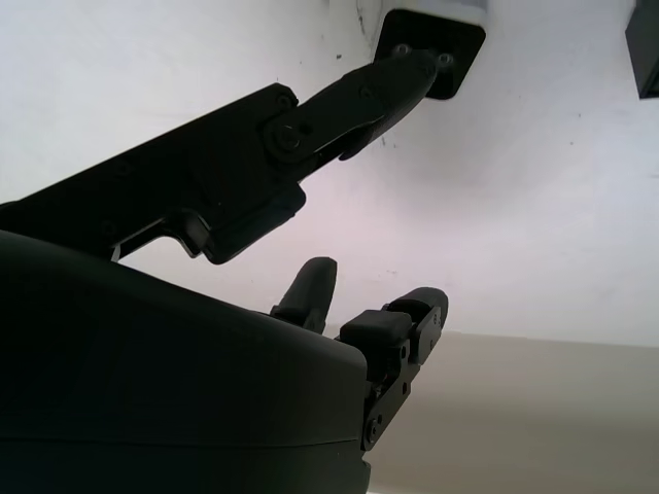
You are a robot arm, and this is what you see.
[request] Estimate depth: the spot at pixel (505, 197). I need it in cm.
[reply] 27.7
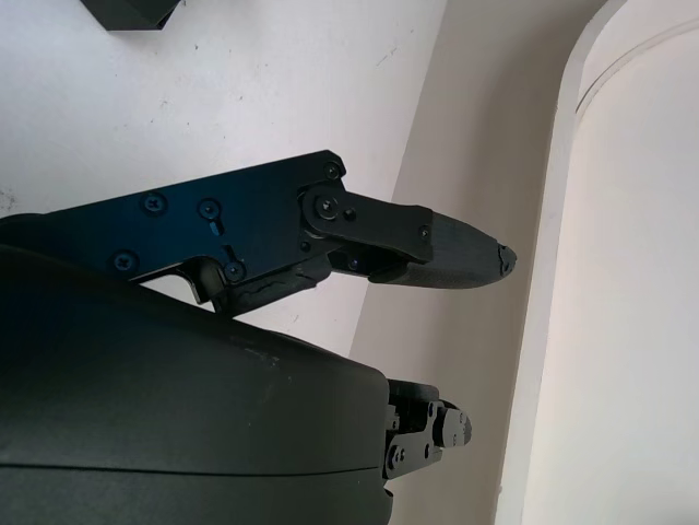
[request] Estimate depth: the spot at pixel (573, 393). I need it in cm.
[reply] 78.4
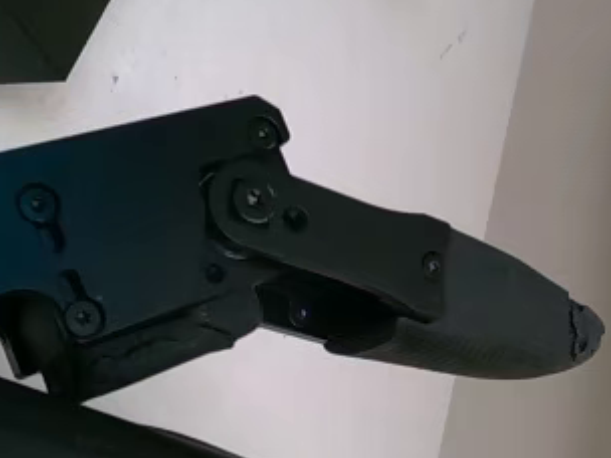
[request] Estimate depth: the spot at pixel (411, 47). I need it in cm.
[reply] 52.1
